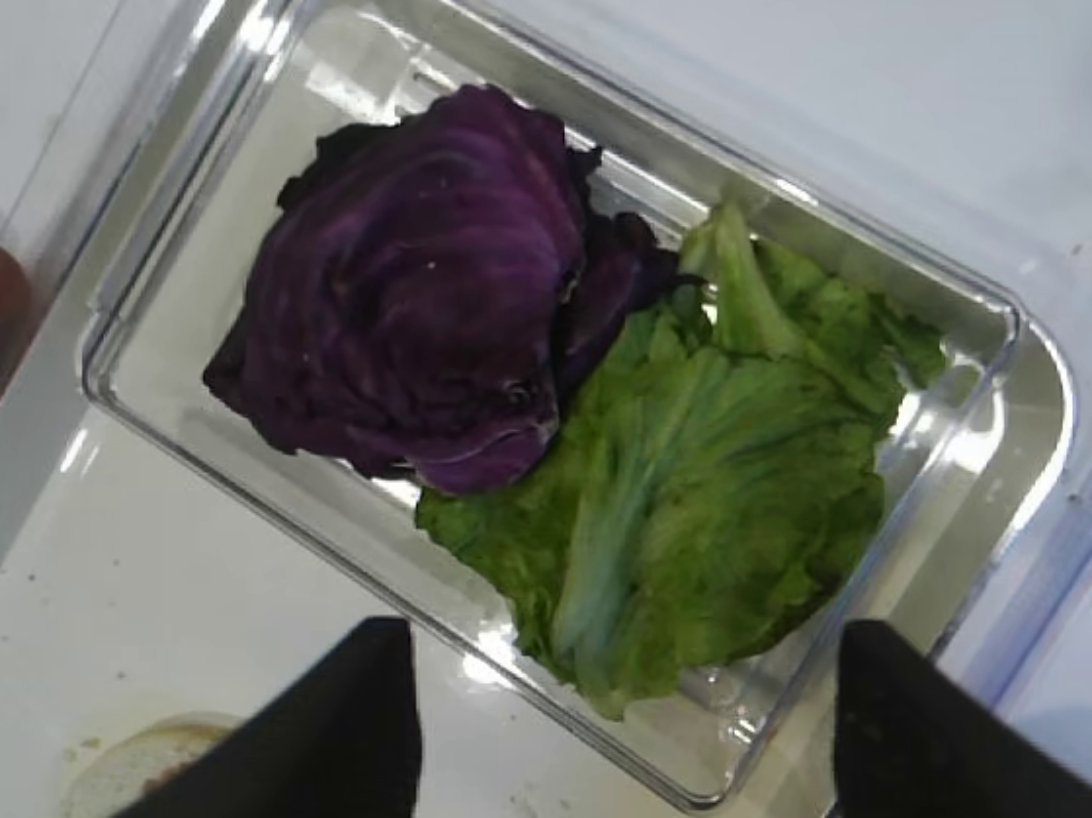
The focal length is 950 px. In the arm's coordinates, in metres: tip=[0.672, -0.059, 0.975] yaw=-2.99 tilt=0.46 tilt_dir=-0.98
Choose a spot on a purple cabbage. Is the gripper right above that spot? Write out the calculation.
Purple cabbage: at (438, 291)
Where the gripper would land: (718, 585)
Error right in the image: about -0.070 m
Error up in the image: about 0.072 m
Image right, in the arm's axes = (cos(yaw), sin(yaw)) = (cos(-2.99), sin(-2.99)) = (-0.989, -0.151)
Image up, in the arm's axes = (-sin(yaw), cos(yaw)) = (0.151, -0.989)
Move = error right * image right + error up * image up = -0.070 * (-0.989, -0.151) + 0.072 * (0.151, -0.989) = (0.080, -0.061) m
Target = tip + move = (0.672, -0.059) + (0.080, -0.061) = (0.752, -0.120) m
Length of the move = sqrt(0.080^2 + (-0.061)^2) = 0.101 m
Lined up (within 0.02 m)? 0.101 >= 0.02, so no
